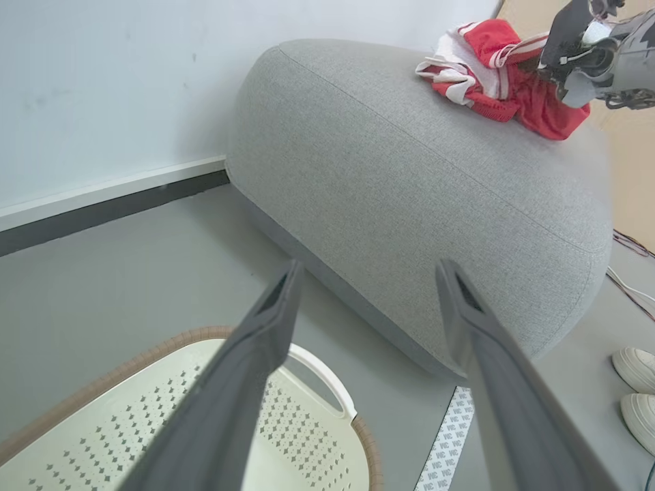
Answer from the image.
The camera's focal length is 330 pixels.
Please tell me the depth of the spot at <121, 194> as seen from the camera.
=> 54.1 cm
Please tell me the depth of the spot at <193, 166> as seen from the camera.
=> 61.8 cm
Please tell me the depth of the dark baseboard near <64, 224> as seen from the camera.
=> 50.2 cm
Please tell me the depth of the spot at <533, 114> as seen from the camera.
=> 43.3 cm
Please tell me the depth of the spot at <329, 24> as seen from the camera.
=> 67.8 cm
